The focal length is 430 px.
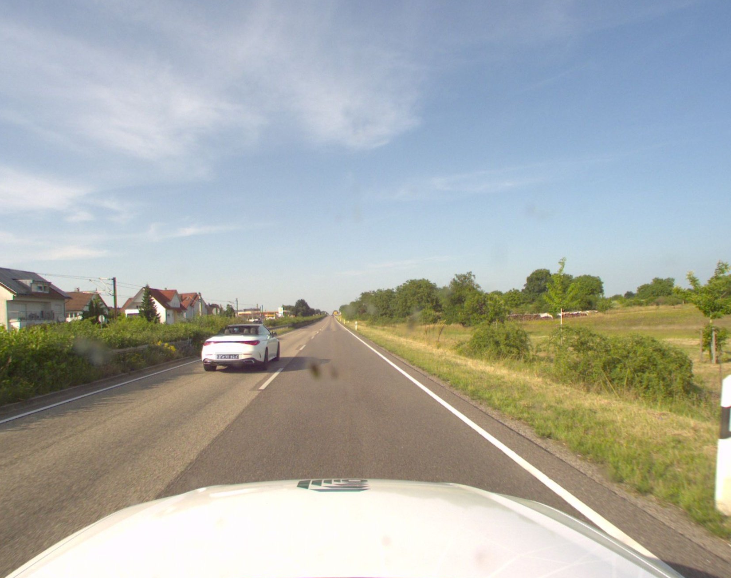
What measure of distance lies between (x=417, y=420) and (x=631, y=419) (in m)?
3.15

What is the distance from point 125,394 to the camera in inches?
327

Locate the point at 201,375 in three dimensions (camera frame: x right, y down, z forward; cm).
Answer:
(-442, 230, 1105)

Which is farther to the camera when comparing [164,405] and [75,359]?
[75,359]

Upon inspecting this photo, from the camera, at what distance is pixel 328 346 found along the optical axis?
912 inches

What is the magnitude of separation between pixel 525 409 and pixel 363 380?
4.09m

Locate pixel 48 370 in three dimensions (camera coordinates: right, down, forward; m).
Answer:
(-6.50, 1.64, 8.15)

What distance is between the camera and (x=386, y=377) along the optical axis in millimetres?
10910

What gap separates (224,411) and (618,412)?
6.43 m

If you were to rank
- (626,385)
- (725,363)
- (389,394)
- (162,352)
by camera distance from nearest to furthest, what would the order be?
(389,394), (626,385), (162,352), (725,363)

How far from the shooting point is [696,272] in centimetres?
1941

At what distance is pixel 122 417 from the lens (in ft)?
21.0

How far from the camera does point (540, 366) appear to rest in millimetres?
16058

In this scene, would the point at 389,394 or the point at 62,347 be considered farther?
the point at 62,347

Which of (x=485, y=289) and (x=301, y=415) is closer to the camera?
(x=301, y=415)

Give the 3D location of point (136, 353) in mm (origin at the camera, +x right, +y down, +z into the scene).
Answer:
(-6606, 1825, 11696)

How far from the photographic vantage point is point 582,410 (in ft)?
23.9

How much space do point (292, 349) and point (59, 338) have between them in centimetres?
1203

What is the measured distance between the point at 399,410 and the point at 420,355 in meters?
10.4

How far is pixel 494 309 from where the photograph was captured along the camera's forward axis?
39888 millimetres

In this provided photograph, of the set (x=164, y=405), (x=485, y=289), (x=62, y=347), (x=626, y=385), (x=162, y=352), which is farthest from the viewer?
(x=485, y=289)

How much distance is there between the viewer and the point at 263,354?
39.3 ft

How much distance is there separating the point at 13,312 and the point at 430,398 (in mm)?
65438
